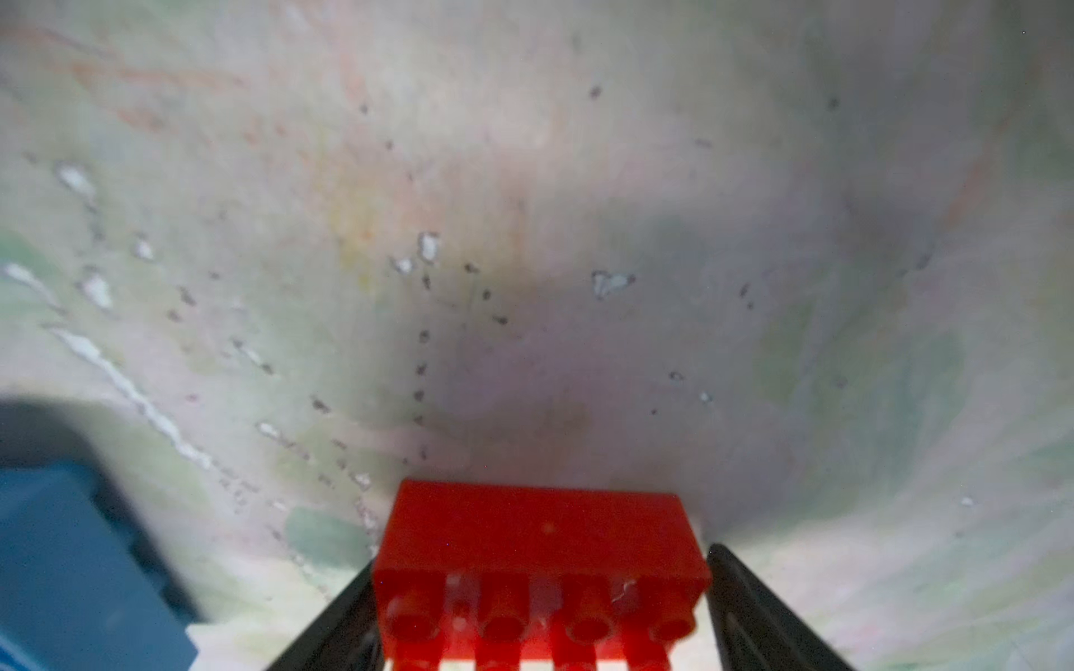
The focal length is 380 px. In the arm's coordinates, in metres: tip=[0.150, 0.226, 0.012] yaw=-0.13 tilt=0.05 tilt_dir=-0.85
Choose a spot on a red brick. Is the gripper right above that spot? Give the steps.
Red brick: at (541, 524)
Going straight down, the gripper lands at: (544, 563)
Gap right in the image ≈ -0.002 m
Gap up in the image ≈ 0.022 m
Image right, in the arm's axes = (cos(yaw), sin(yaw)) = (cos(-0.13), sin(-0.13)) = (0.992, -0.130)
Image up, in the arm's axes = (-sin(yaw), cos(yaw)) = (0.130, 0.992)
Move = gap right × image right + gap up × image up = -0.002 × (0.992, -0.130) + 0.022 × (0.130, 0.992) = (0.001, 0.022) m
Goal = tip + move = (0.150, 0.226) + (0.001, 0.022) = (0.151, 0.248) m
Length of the move = √(0.001² + 0.022²) = 0.022 m
Lined up (within 0.02 m)? 0.022 ≥ 0.02, so no
